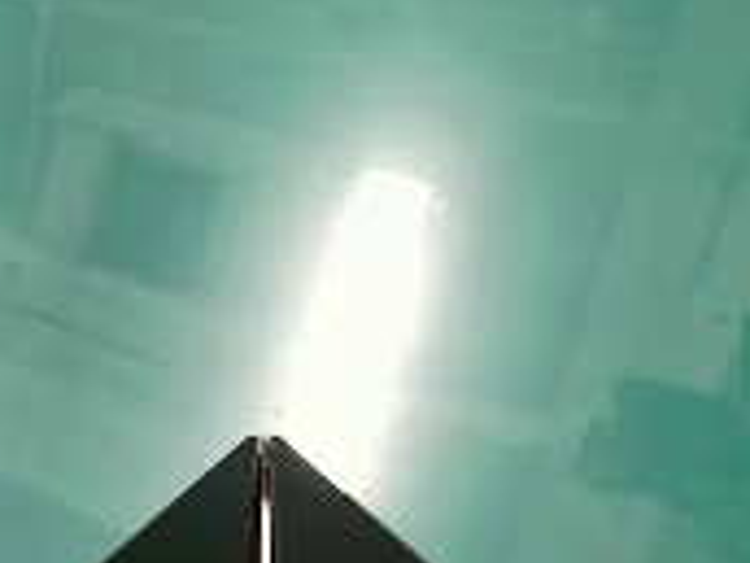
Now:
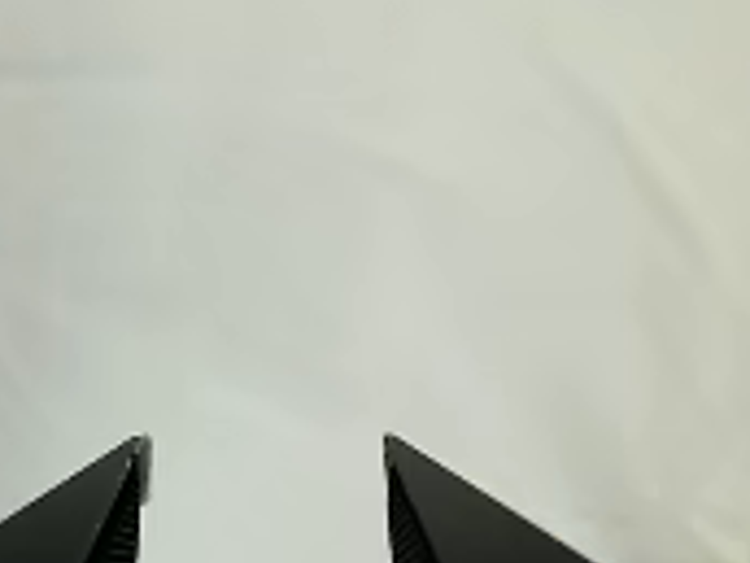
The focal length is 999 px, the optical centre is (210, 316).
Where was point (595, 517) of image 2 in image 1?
out of view
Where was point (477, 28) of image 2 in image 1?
out of view
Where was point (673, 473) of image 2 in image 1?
out of view
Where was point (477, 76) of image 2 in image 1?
out of view
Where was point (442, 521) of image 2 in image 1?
on the gripper
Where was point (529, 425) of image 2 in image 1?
out of view
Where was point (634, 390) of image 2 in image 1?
out of view
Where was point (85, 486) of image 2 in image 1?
on the gripper
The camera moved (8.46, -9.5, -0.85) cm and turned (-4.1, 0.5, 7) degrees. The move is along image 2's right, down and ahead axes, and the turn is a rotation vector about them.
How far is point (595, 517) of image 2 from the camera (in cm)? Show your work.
Match in image 1: out of view, so can't triangulate
Depth by eye ≈ 30.8 cm
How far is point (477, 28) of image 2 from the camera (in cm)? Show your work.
Match in image 1: out of view, so can't triangulate
Depth by eye ≈ 30.7 cm
